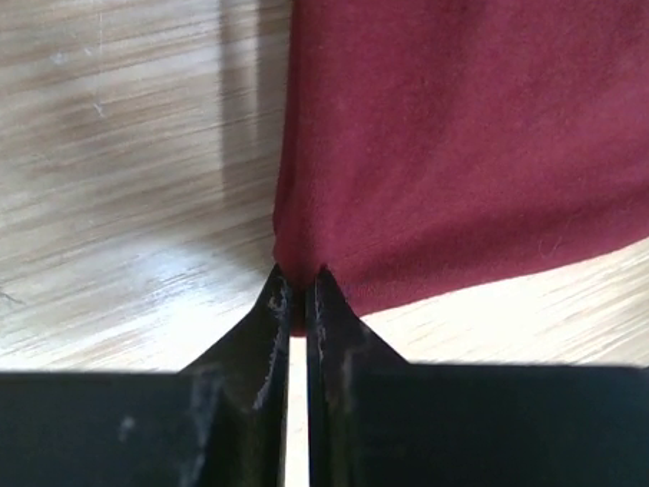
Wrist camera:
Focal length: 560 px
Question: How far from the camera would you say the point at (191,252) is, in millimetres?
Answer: 135

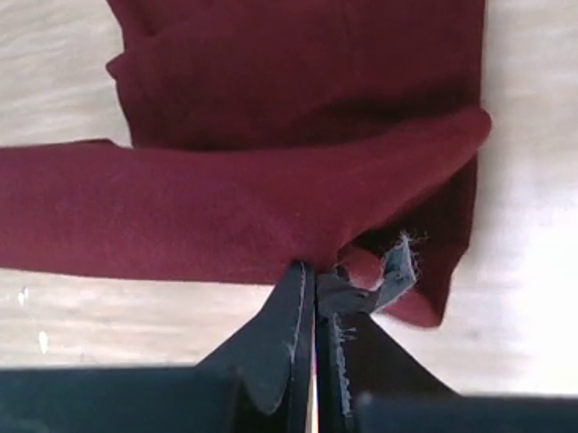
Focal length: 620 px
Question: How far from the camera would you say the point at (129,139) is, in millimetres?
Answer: 436

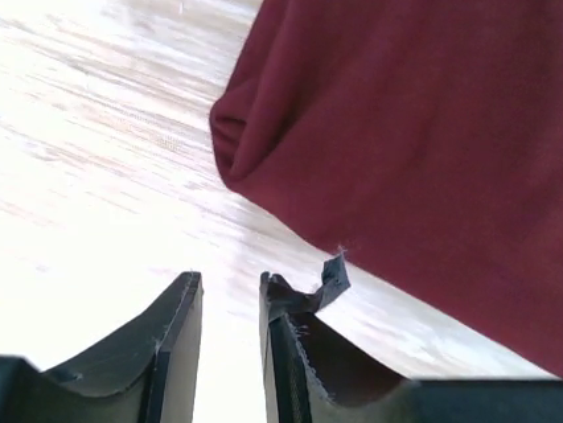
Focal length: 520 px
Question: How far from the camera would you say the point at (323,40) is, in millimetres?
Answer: 171

